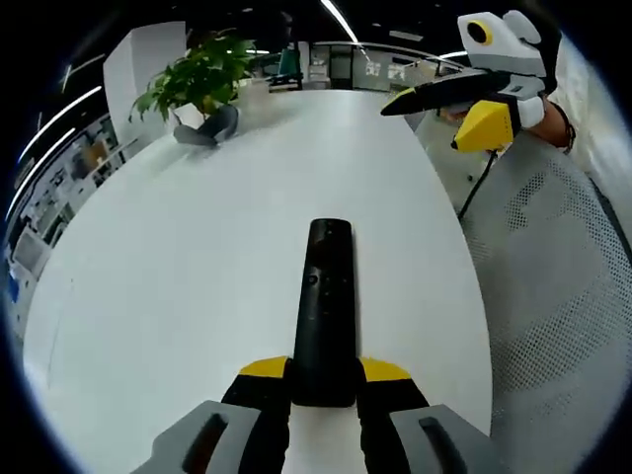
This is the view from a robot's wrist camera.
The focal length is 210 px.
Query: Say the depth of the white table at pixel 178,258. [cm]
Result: about 18.5 cm
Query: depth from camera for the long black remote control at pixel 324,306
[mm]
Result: about 124 mm
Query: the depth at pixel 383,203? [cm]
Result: about 23.6 cm
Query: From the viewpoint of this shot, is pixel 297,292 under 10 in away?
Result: yes
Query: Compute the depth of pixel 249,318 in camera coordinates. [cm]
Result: about 14.9 cm
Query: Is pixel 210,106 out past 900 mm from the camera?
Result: no
